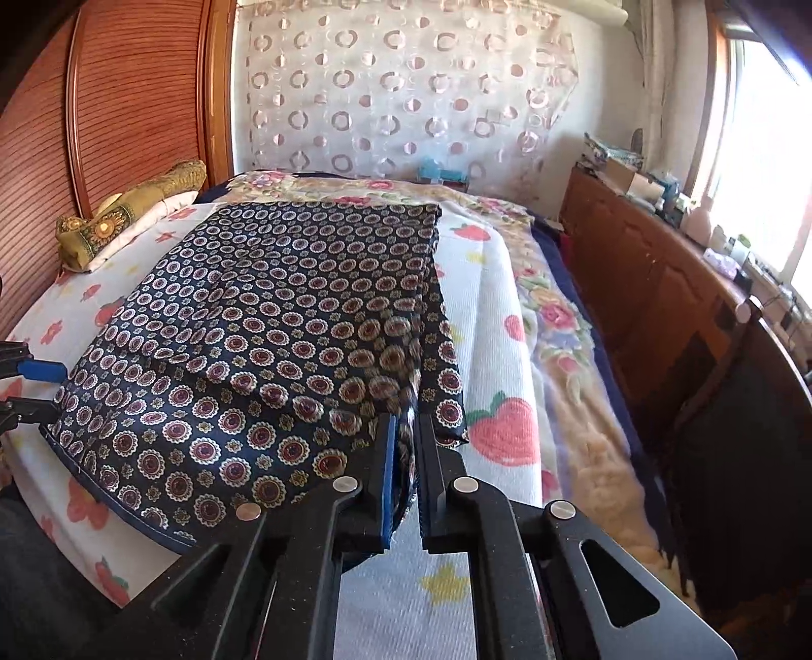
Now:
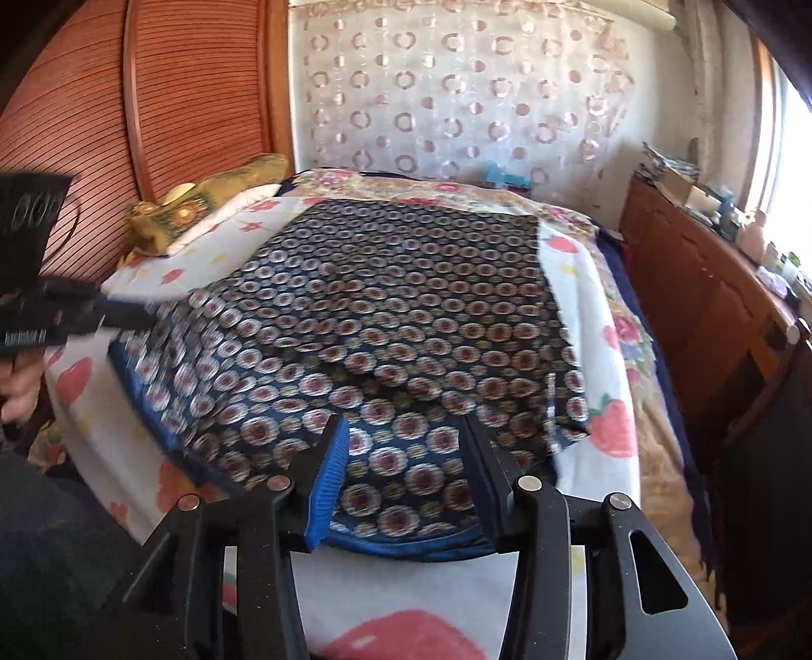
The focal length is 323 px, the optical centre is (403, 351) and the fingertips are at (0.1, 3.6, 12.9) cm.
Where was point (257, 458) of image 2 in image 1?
[123, 470]
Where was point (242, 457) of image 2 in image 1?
[113, 469]
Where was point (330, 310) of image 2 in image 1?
[205, 319]
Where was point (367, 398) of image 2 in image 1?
[225, 408]
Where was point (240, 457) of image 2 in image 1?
[112, 469]
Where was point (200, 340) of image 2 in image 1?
[100, 359]
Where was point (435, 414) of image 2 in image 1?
[289, 424]
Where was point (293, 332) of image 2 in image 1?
[171, 343]
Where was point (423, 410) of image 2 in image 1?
[276, 418]
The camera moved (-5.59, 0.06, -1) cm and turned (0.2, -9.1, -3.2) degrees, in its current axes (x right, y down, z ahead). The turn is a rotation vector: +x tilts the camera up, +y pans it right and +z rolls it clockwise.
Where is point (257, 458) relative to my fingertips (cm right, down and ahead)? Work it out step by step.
Same point in image 1: (123, 470)
Lens distortion: too large to triangulate
Estimated depth ≈ 15.6 cm
Right of the camera ≈ -8.0 cm
Down from the camera ≈ 5.8 cm
Offset = (right, down, depth) − fingertips = (-8.0, 5.8, 15.6) − (0.1, 3.6, 12.9) = (-8.1, 2.2, 2.7) cm
Between the fingers? no
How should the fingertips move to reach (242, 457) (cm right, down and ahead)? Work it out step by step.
Same point in image 1: (113, 469)
Lens distortion: too large to triangulate
Estimated depth ≈ 15.6 cm
Right of the camera ≈ -9.0 cm
Down from the camera ≈ 5.9 cm
Offset = (right, down, depth) − fingertips = (-9.0, 5.9, 15.6) − (0.1, 3.6, 12.9) = (-9.1, 2.3, 2.7) cm
Between the fingers? no
